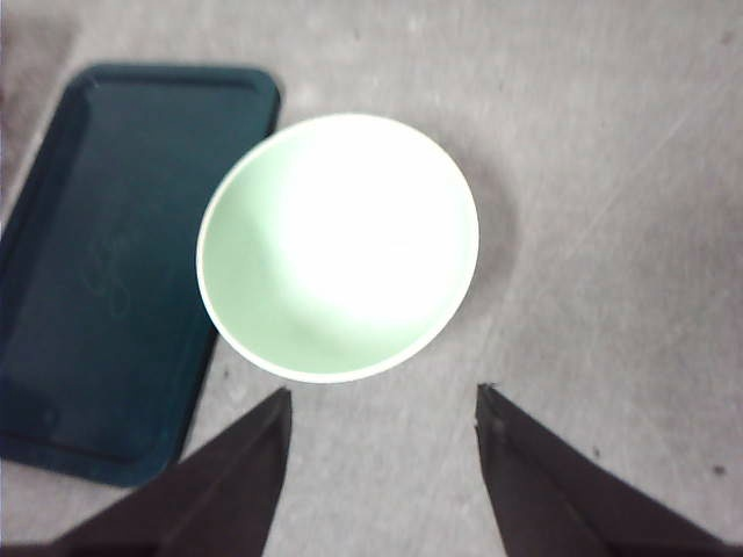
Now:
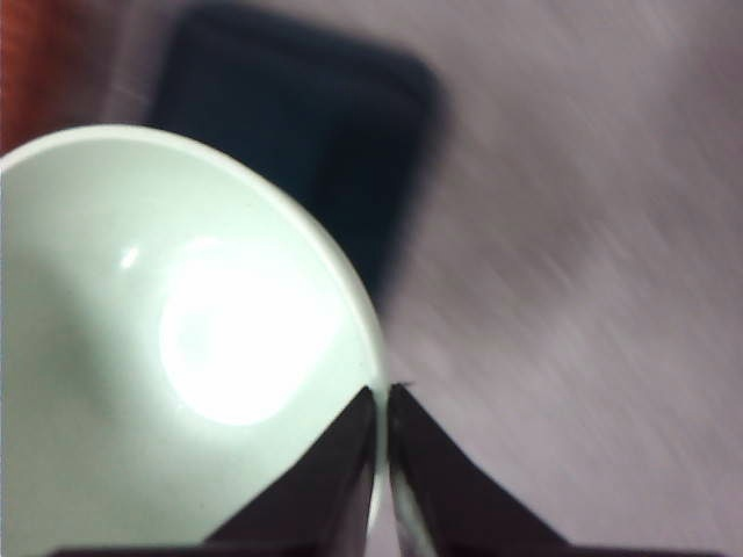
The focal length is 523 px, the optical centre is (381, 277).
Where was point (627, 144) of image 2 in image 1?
[395, 80]
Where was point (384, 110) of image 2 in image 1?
[221, 95]
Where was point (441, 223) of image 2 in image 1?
hidden
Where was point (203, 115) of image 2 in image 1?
[81, 131]
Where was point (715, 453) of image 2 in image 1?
[511, 264]
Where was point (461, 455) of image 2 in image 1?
on the gripper
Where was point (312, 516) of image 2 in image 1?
on the gripper
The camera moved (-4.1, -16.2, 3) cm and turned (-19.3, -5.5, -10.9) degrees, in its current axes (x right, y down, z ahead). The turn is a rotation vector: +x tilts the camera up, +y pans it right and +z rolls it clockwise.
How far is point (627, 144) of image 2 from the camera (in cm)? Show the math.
Same point in image 1: (395, 80)
Lens distortion: small
With the camera's turn undone = (395, 80) rotated by (19.3, 5.5, 10.9) degrees = (520, -150)
Disparity in y = -150 − 144 = -294 px
Pixels from centre = -150 − 277 = -427 px
Depth = (focal length × move down − pixels from centre × move ahead) / disparity = (523 × (-16.2) − (-427) × 3) / (-294) = (-8472.6 − (-1281)) / (-294) = -7191.6 / (-294) = 24.5 cm
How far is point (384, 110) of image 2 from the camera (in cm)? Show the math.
Same point in image 1: (221, 95)
Lens distortion: small
With the camera's turn undone = (221, 95) rotated by (19.3, 5.5, 10.9) degrees = (309, -160)
Disparity in y = -160 − 110 = -270 px
Pixels from centre = -160 − 277 = -437 px
Depth = (focal length × move down − pixels from centre × move ahead) / disparity = (523 × (-16.2) − (-437) × 3) / (-270) = (-8472.6 − (-1311)) / (-270) = -7161.6 / (-270) = 26.5 cm
